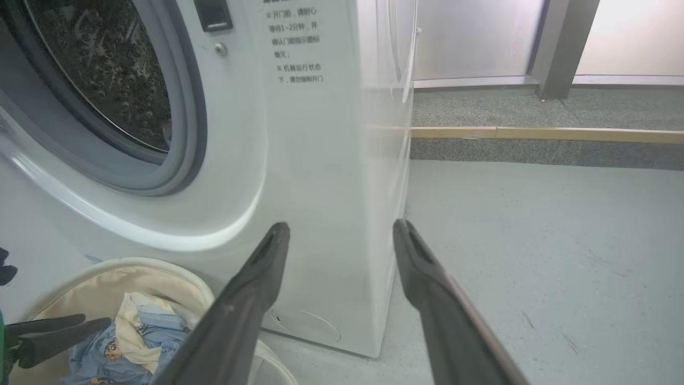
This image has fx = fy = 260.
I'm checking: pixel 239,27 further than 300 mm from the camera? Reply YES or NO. NO
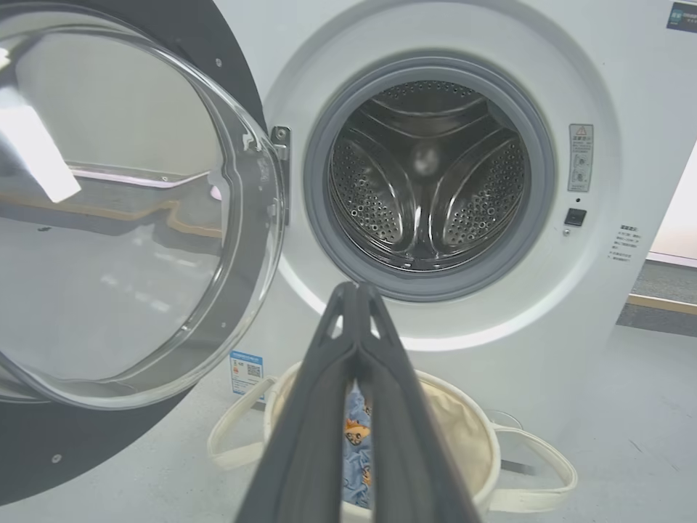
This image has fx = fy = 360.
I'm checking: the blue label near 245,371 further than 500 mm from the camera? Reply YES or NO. YES
